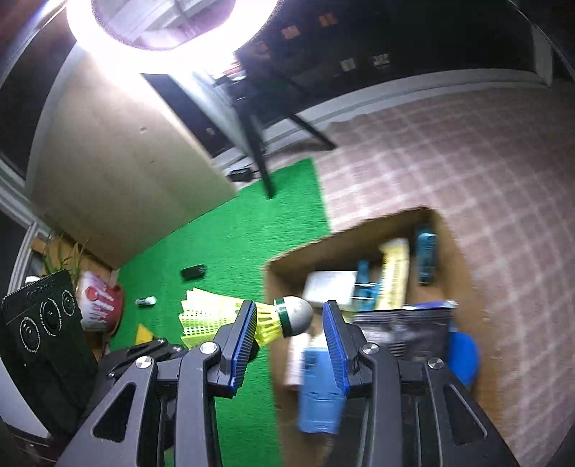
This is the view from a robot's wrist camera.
Operator: Is the yellow card near 145,334 farther from the camera than the spot at pixel 369,152, or is it the other way around? Tell me briefly.
Robot: The more distant is the yellow card near 145,334.
Operator: Is the black cylinder near 193,273 farther from the camera than the open cardboard box near 288,257, or is it the other way around? Tell me briefly.
Robot: The more distant is the black cylinder.
Operator: Is the small white-capped tube near 146,301 farther from the camera than the spot at pixel 424,188, or is it the other way around? Tell me briefly.
Robot: The more distant is the small white-capped tube near 146,301.
Operator: Is the green turf mat near 230,248 farther from the camera than the spot at pixel 201,402, or is it the other way around? Tell me briefly.
Robot: The more distant is the green turf mat near 230,248.
